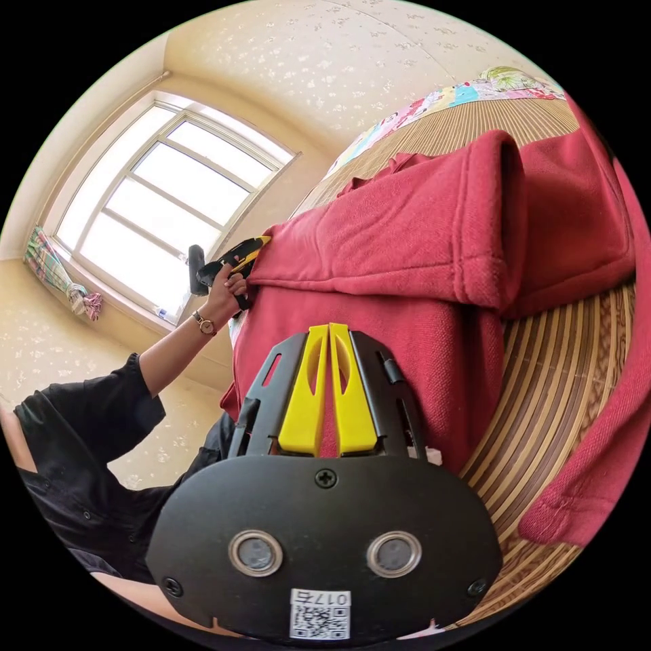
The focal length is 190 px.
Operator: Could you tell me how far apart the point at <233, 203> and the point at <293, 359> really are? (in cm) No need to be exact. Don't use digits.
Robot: Two hundred seven centimetres.
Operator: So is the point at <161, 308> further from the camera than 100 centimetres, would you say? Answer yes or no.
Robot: Yes.
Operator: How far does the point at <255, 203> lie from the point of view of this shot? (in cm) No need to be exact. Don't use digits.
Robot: One hundred forty centimetres.
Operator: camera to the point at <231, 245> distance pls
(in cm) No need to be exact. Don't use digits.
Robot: One hundred forty-one centimetres.
